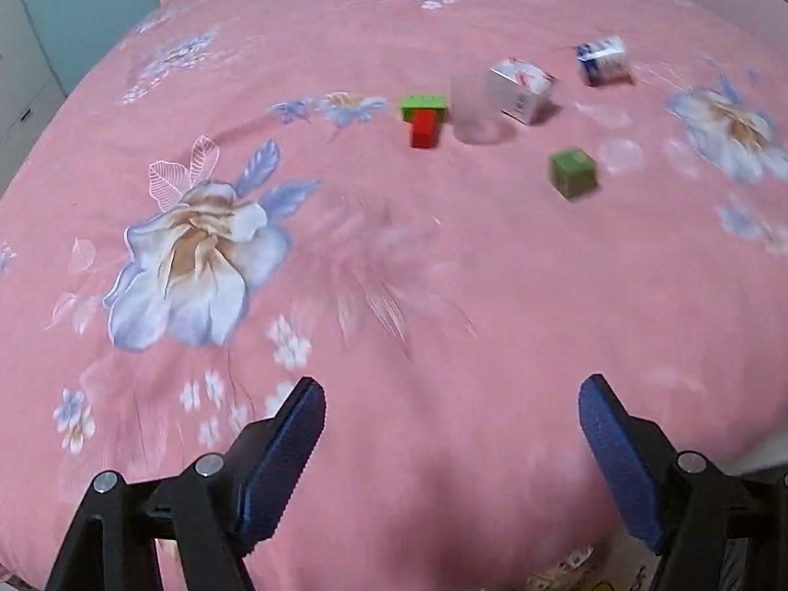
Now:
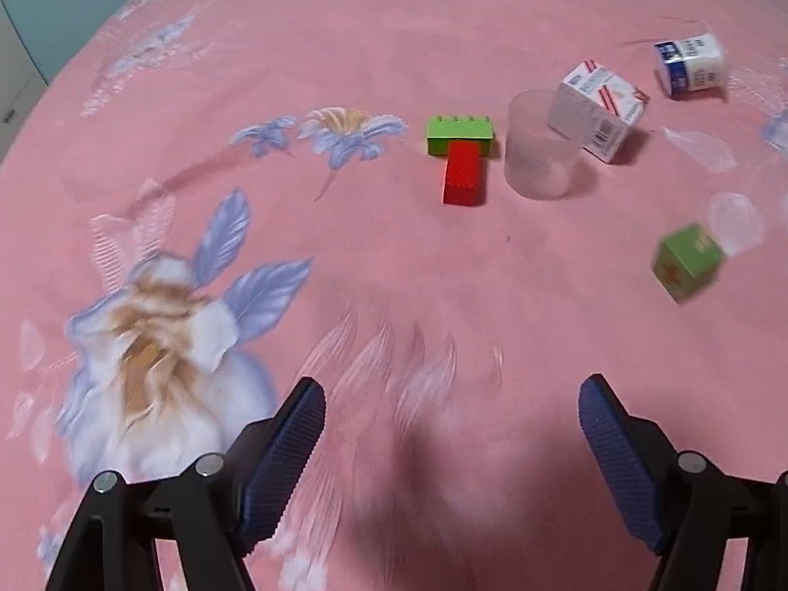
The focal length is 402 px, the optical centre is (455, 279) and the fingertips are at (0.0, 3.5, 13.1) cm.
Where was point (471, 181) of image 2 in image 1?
[428, 133]
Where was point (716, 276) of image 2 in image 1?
[600, 185]
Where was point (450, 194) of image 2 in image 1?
[415, 141]
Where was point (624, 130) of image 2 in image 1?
[535, 99]
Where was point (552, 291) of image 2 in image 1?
[477, 192]
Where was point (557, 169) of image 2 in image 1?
[489, 126]
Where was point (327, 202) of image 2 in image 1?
[333, 147]
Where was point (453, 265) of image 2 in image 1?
[414, 179]
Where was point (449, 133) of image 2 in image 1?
[415, 105]
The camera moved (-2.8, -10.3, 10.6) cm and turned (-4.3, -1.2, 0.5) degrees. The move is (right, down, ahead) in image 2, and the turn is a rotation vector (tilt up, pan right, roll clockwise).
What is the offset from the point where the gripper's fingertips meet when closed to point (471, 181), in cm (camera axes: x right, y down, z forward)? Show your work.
Match in image 1: (428, 133)
Lens distortion: too large to triangulate
Estimated depth ≈ 23.2 cm
Right of the camera = (x − centre x) × depth ÷ focal length = (471 − 455) × 23.2 ÷ 402 = 0.9 cm
Down from the camera = (y − centre y) × depth ÷ focal length = (181 − 279) × 23.2 ÷ 402 = -5.7 cm
From the fingertips = (right, down, depth) − fingertips = (0.9, -5.7, 23.2) − (0.0, 3.5, 13.1) = (0.9, -9.2, 10.1) cm
Between the fingers? no
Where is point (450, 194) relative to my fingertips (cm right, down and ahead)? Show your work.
Match in image 1: (415, 141)
Lens distortion: too large to triangulate
Estimated depth ≈ 23.7 cm
Right of the camera = (x − centre x) × depth ÷ focal length = (450 − 455) × 23.7 ÷ 402 = -0.3 cm
Down from the camera = (y − centre y) × depth ÷ focal length = (194 − 279) × 23.7 ÷ 402 = -5.0 cm
From the fingertips = (right, down, depth) − fingertips = (-0.3, -5.0, 23.7) − (0.0, 3.5, 13.1) = (-0.3, -8.5, 10.6) cm
Between the fingers? no
